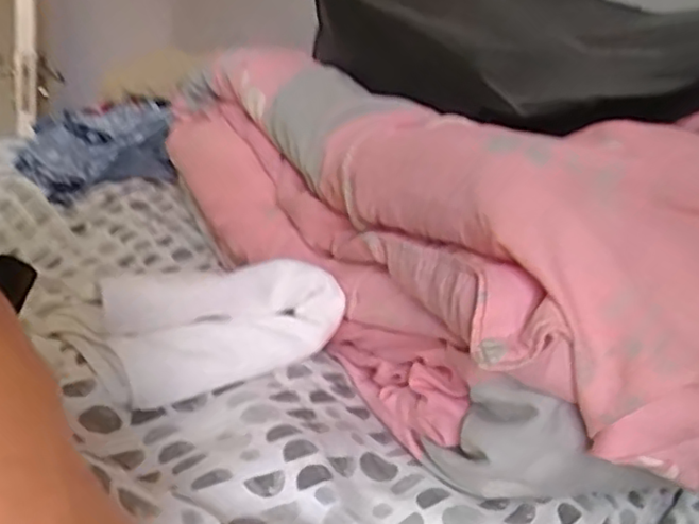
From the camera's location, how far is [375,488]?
387mm

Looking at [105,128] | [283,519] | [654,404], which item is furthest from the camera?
[105,128]

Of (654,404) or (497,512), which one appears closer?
(654,404)

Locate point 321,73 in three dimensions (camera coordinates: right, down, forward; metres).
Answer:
(-0.028, -0.187, 0.694)

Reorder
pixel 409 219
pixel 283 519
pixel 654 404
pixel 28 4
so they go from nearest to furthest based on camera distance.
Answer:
pixel 654 404, pixel 283 519, pixel 409 219, pixel 28 4

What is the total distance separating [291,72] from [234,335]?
0.379m

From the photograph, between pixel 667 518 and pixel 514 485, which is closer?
pixel 514 485

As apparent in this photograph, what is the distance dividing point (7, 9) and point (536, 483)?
1.874 metres

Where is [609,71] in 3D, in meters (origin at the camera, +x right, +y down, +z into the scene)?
(0.281, -0.206, 0.755)

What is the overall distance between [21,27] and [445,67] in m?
1.563

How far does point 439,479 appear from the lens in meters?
0.392

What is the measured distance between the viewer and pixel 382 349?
1.449ft

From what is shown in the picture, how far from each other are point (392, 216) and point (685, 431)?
0.637 feet

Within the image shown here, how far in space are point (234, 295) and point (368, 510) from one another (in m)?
0.161

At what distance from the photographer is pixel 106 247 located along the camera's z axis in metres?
0.713

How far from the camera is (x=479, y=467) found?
34.9cm

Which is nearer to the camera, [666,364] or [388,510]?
[666,364]

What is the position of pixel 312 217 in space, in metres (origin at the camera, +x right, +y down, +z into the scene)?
(-0.030, -0.036, 0.575)

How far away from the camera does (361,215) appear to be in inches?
18.23

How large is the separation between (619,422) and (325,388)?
0.648 feet

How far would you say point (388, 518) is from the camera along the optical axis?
14.56 inches

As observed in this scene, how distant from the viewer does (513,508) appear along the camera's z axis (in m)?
0.374

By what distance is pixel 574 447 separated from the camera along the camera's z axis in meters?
0.342
